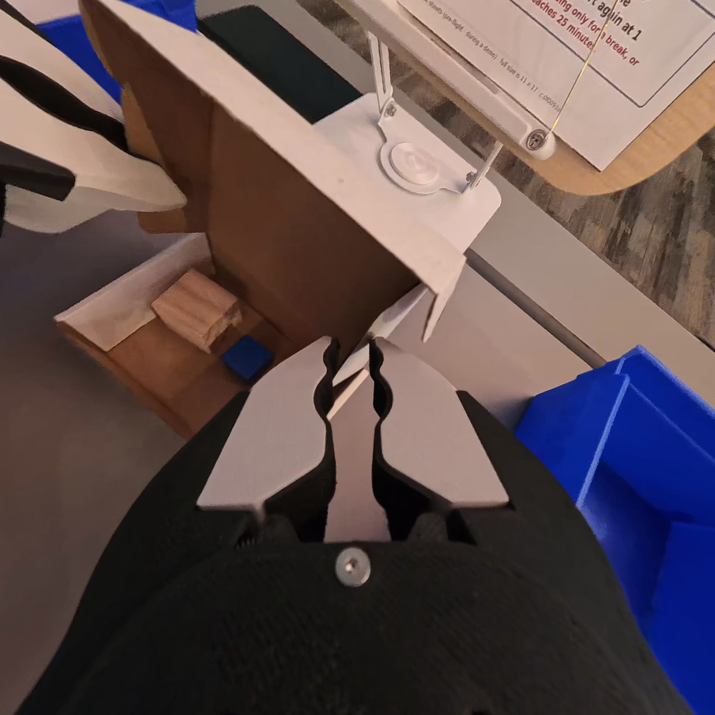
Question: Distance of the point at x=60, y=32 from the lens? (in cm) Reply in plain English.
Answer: The point at x=60, y=32 is at a depth of 17.7 centimeters.

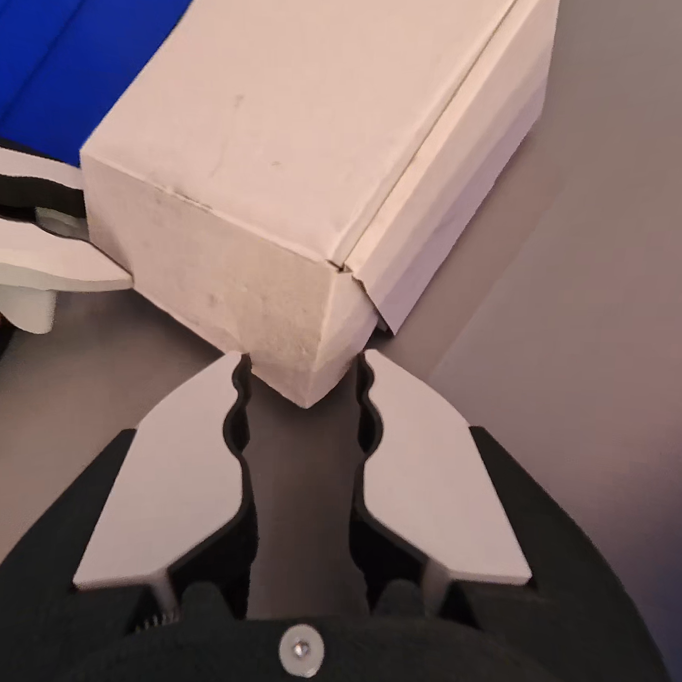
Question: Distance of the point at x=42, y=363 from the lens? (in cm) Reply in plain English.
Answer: The point at x=42, y=363 is at a depth of 22.7 centimeters.

